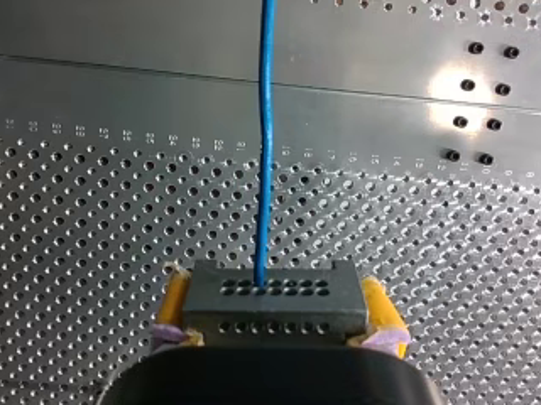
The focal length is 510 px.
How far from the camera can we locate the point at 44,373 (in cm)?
51.2

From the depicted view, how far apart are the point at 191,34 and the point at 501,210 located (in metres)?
0.32

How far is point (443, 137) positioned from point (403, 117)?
0.04m

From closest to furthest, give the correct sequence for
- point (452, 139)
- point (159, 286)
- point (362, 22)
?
point (362, 22) → point (452, 139) → point (159, 286)

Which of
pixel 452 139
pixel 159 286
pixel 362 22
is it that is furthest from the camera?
pixel 159 286

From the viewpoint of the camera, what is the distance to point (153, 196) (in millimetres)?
461

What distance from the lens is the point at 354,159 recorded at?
453 millimetres

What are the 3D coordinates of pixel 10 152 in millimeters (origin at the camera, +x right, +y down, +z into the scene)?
(-229, -44, 452)

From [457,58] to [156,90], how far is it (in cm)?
25.4

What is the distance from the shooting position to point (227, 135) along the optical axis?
44.6 centimetres

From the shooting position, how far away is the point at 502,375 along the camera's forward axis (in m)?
0.52

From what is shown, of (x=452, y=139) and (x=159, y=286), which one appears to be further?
(x=159, y=286)

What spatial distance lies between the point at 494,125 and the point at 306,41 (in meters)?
0.18

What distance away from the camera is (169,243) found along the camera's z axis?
0.47 meters

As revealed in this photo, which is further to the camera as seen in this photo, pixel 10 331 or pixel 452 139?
pixel 10 331

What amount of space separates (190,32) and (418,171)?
0.23 meters

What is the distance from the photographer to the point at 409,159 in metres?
0.45

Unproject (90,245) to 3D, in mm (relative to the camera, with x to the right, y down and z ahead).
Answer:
(-168, 40, 473)

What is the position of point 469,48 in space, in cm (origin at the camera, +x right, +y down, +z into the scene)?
(16.4, -12.8, 42.7)

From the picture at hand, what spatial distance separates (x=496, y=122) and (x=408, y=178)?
0.282 feet

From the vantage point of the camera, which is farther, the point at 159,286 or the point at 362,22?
the point at 159,286

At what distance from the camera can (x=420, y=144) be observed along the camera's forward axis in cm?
45.0

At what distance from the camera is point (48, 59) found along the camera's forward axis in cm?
43.0
